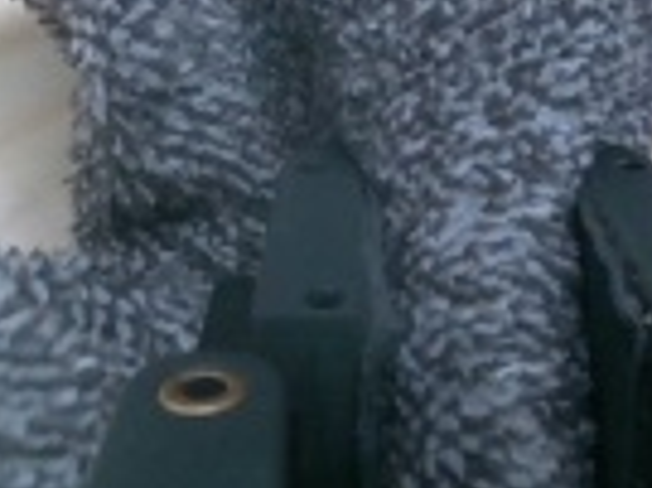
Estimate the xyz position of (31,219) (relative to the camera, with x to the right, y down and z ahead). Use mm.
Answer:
(-35, -3, 126)

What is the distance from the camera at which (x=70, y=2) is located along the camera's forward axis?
0.285 ft

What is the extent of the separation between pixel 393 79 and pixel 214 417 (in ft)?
0.102

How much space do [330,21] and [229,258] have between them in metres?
0.022

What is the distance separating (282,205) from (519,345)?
2.0 centimetres

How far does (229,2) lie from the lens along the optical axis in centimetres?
8.6

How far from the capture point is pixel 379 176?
3.13 inches

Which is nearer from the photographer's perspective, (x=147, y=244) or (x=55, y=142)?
(x=147, y=244)

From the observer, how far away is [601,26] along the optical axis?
8.0 centimetres

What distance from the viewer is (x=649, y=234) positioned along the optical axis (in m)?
0.071

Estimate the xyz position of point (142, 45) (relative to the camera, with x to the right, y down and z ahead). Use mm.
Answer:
(-15, -16, 84)

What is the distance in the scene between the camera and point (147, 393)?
0.206 ft

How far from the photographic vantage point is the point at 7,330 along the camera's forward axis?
8.4 centimetres

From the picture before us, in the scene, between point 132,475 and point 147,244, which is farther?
point 147,244

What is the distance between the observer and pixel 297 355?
6.6cm

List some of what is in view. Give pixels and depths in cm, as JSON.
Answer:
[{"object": "grey fuzzy cloth", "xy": [403, 36], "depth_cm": 7.9}]

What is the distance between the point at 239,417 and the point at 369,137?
1.10 inches
